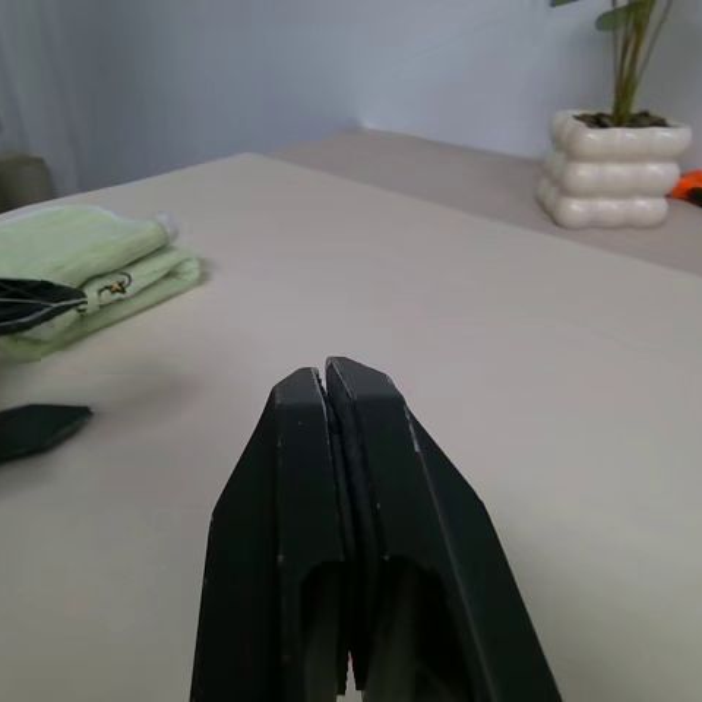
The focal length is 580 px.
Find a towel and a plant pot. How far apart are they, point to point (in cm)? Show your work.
Towel: at (123, 262), depth ≈ 37.6 cm
Plant pot: at (607, 179), depth ≈ 45.2 cm
Offset in the image plane ≈ 37.0 cm
Depth offset = 45.2 - 37.6 = 7.6 cm
Straight-line distance = sqrt(offset in the image plane^2 + depth offset^2) = sqrt(37.0^2 + 7.6^2) = 37.8 cm
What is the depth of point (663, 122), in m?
0.454
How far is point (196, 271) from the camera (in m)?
0.409
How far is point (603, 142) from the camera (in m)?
0.441
